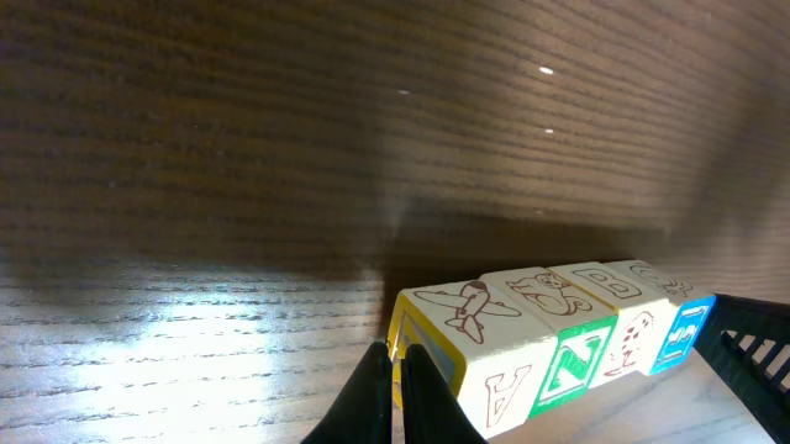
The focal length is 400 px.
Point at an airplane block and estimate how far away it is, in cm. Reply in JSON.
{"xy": [489, 344], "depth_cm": 9.0}
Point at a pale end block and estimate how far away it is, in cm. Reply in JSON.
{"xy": [643, 307], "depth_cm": 11.9}
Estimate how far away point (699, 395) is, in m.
0.270
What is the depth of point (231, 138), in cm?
8.3
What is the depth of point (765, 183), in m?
0.197
